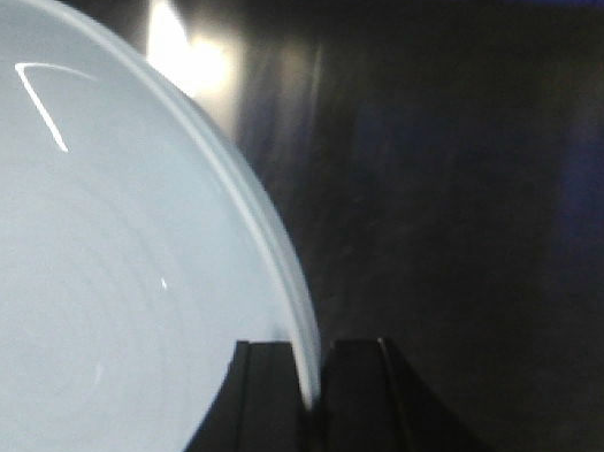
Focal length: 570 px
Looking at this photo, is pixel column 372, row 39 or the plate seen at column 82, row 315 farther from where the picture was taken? pixel column 372, row 39
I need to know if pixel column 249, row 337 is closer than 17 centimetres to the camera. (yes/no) yes
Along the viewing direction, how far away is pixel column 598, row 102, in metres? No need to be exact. 0.31 metres
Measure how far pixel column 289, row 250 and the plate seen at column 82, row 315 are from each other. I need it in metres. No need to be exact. 0.09 metres
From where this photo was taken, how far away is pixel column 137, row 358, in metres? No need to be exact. 0.16 metres
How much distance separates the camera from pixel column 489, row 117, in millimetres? 320 millimetres
